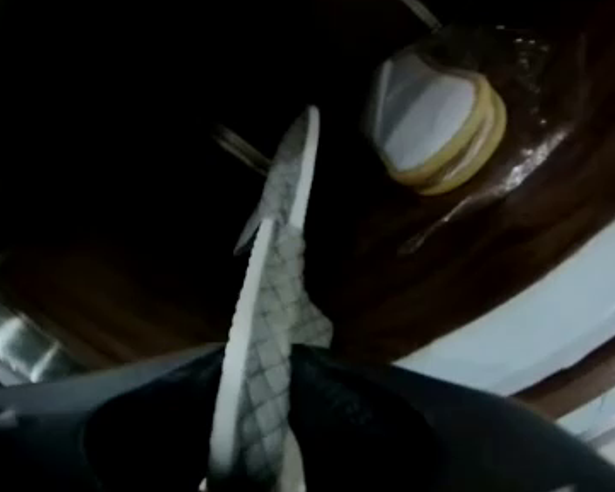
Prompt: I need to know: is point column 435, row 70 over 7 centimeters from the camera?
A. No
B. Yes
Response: B.

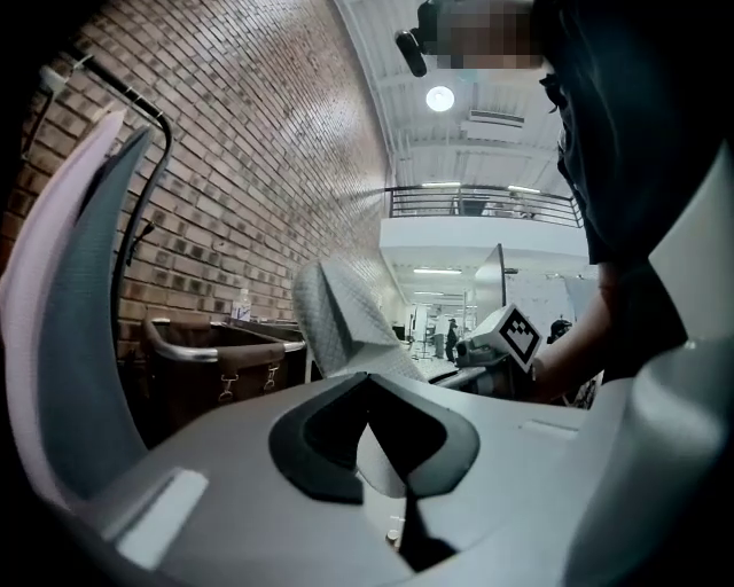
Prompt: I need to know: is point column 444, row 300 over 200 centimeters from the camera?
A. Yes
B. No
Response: A.

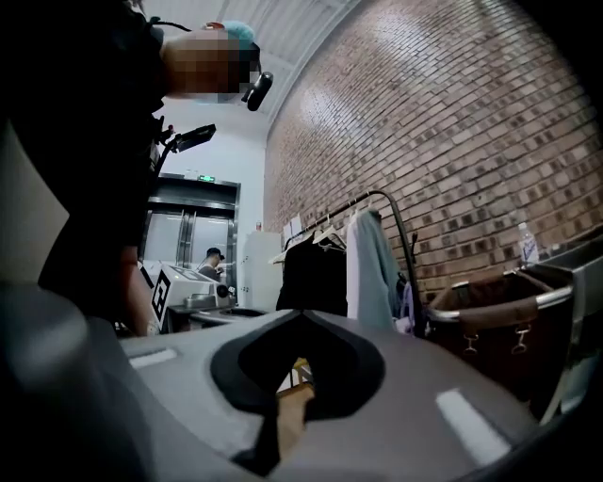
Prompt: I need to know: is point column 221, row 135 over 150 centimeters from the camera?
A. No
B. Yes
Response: B.

